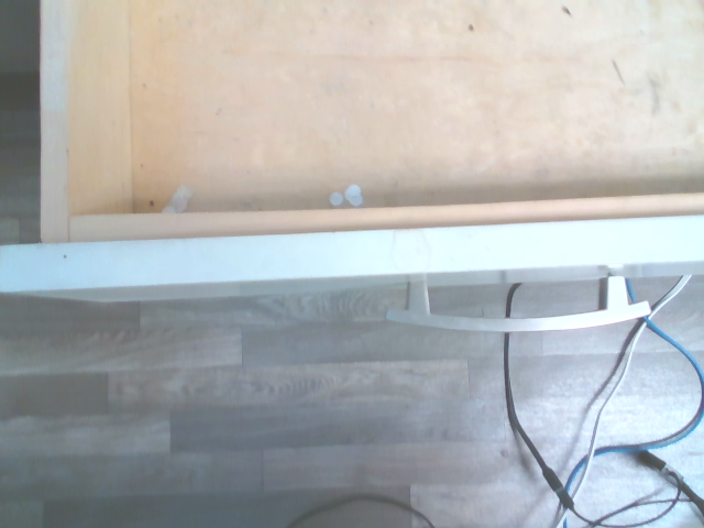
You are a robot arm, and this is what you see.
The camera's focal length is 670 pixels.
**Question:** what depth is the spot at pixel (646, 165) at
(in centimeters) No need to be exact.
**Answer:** 39 cm.

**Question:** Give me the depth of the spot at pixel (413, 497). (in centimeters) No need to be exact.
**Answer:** 108 cm.

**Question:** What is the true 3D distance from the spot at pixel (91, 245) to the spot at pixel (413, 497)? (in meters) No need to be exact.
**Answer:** 0.91 m.

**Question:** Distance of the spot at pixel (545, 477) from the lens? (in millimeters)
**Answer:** 1050 mm.

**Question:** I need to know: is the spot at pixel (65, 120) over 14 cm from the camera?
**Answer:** Yes.

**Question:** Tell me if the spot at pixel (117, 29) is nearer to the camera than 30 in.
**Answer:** Yes.

